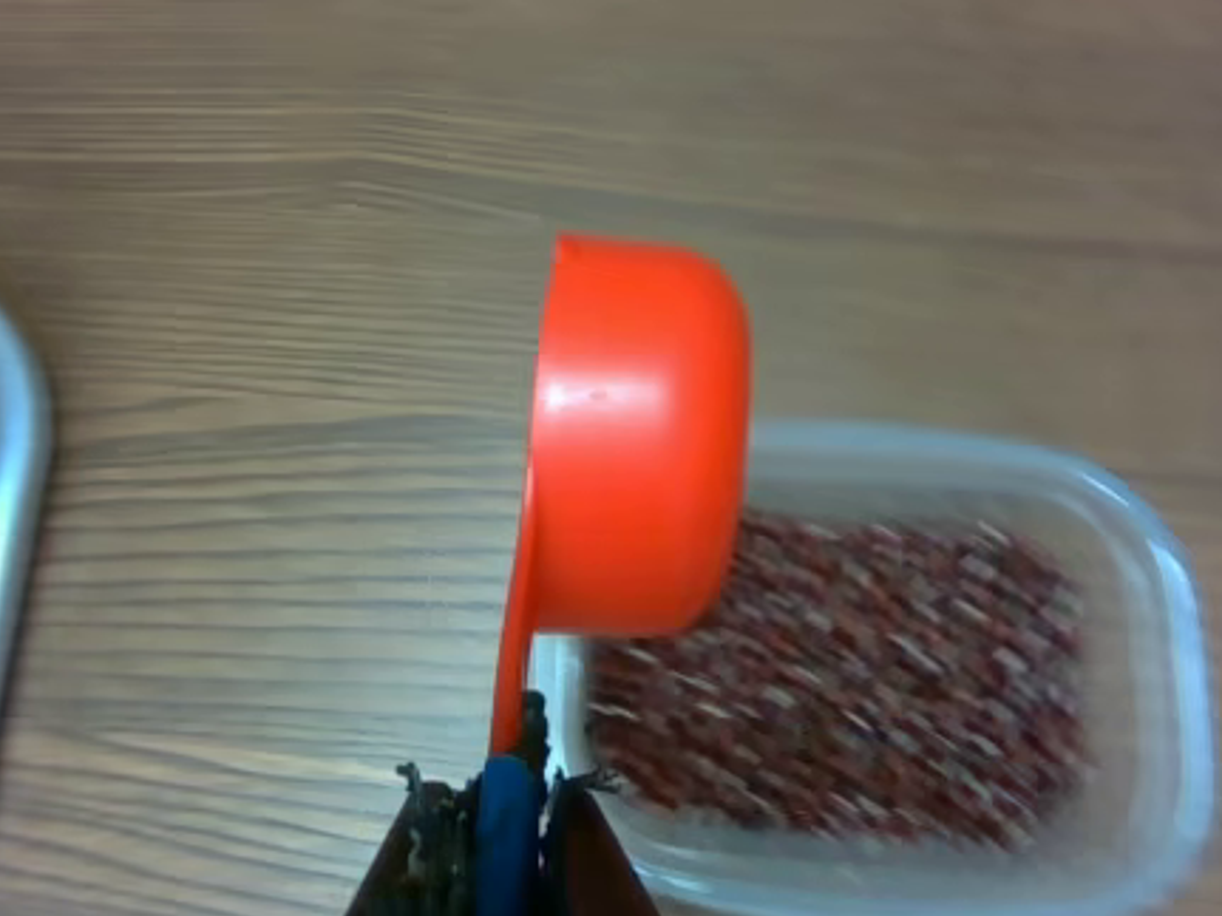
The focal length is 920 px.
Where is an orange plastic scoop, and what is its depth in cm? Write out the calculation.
Pixel: (636, 449)
Endpoints: (525, 492), (736, 520)
Apparent span = √((736 − 525)² + (520 − 492)²) = 213 px
Actual span ≈ 2.9 cm
Depth = focal length × actual span / apparent span = 920 × 2.9 / 213 = 12.5 cm
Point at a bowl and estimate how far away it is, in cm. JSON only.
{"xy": [832, 472], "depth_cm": 24.4}
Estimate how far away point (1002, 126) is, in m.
0.339
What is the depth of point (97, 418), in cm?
33.2
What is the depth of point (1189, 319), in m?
0.315
